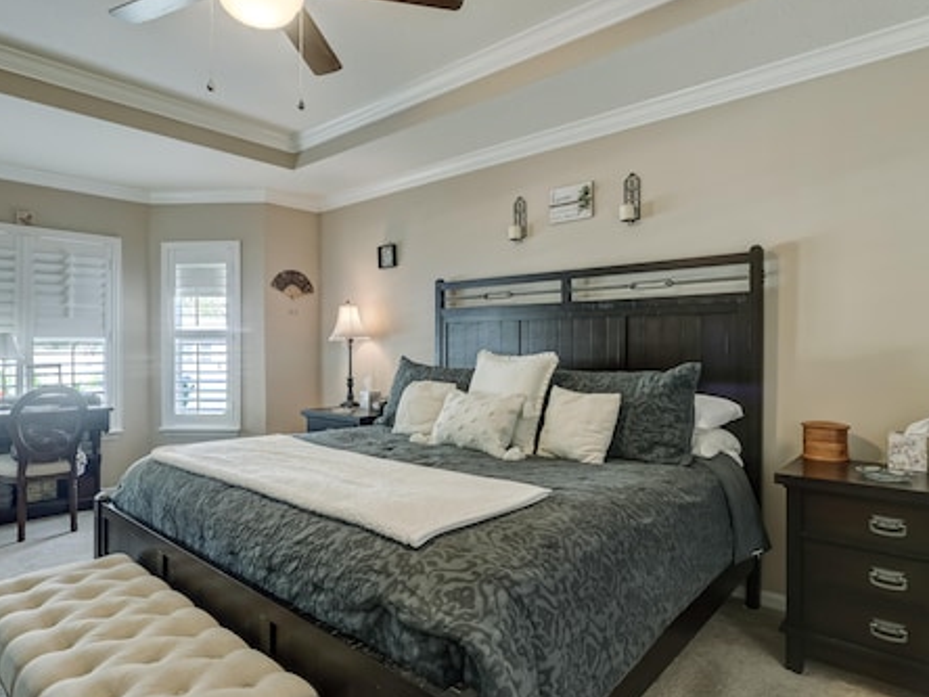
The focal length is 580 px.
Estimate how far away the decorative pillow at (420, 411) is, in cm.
320.7
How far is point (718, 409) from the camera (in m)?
2.688
